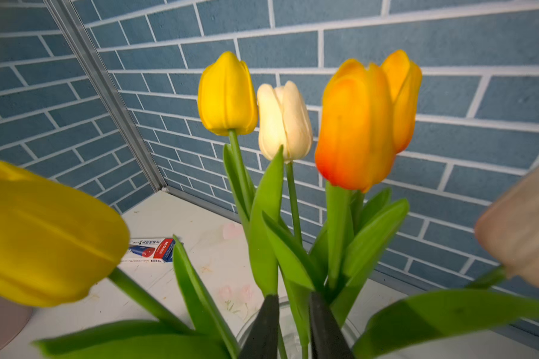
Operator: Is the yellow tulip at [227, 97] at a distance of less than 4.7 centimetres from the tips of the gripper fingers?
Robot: no
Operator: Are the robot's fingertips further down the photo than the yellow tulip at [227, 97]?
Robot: yes
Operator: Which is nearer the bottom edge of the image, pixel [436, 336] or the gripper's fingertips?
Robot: pixel [436, 336]
